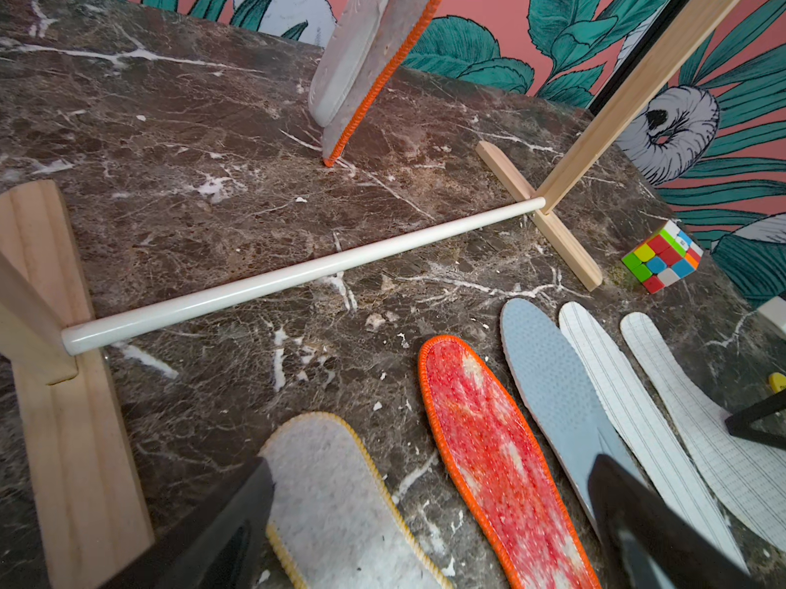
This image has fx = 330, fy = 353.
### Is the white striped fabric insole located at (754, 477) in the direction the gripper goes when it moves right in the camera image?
Yes

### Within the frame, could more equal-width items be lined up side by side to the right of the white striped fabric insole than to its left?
No

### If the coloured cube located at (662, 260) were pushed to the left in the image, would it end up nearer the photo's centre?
Yes

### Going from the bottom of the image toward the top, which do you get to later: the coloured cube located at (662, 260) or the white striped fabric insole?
The coloured cube

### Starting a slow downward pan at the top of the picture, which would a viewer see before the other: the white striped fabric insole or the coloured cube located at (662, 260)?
The coloured cube

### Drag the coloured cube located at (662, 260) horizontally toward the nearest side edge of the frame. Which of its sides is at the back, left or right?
Left

